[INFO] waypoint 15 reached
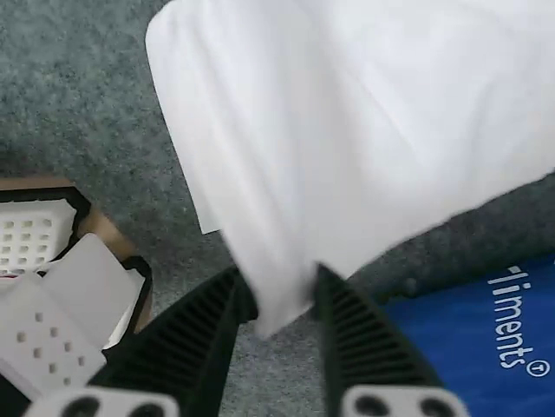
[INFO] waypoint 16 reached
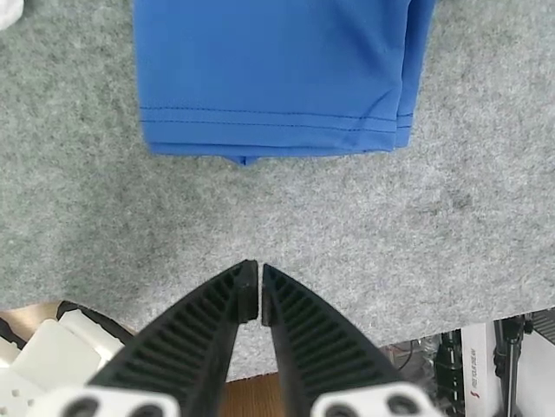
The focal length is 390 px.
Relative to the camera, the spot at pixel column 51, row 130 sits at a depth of 21.8 cm.
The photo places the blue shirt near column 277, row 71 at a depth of 20.0 cm.
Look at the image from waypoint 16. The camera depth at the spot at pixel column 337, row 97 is 20.6 cm.
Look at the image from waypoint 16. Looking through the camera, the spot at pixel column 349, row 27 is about 19.9 cm away.
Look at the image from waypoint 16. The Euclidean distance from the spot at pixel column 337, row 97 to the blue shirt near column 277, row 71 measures 3.4 cm.
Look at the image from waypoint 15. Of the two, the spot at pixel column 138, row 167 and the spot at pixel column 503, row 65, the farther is the spot at pixel column 138, row 167.
